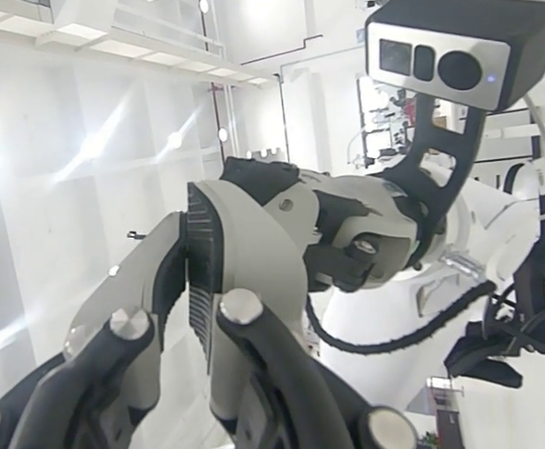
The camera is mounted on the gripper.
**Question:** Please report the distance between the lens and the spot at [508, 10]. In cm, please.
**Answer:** 18.2 cm

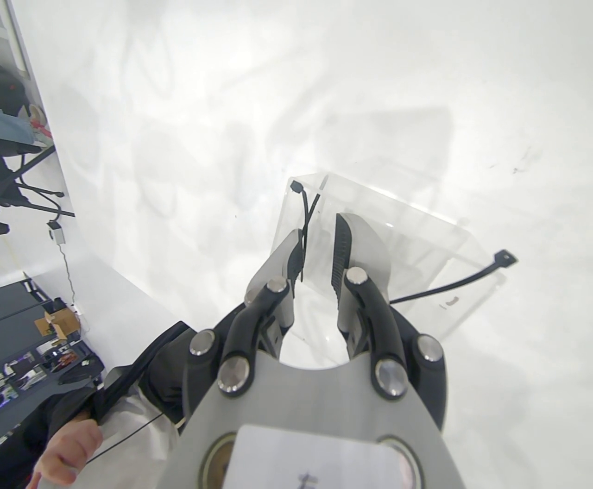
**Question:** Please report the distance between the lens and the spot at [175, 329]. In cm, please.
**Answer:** 76.4 cm

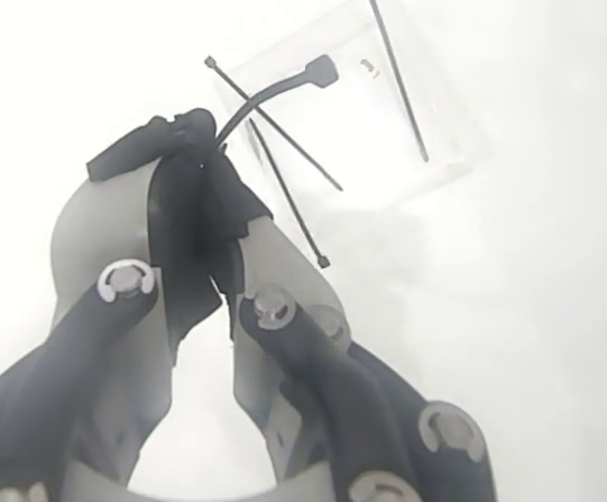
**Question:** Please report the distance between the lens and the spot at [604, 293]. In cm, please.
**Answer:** 26.9 cm

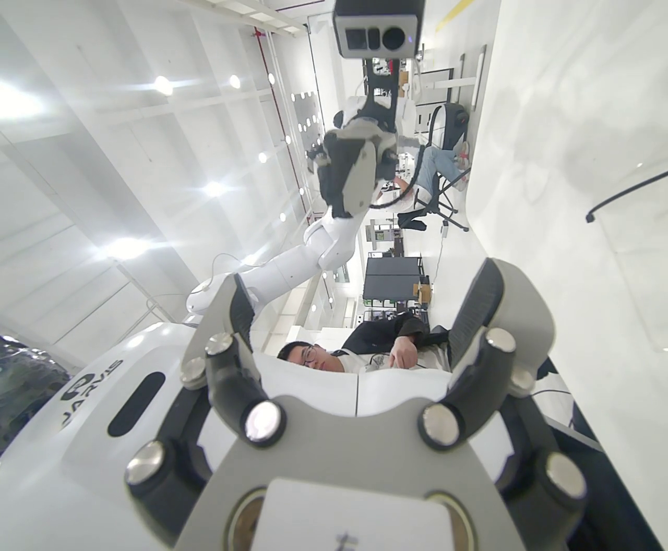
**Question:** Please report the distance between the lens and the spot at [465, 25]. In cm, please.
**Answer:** 250.5 cm

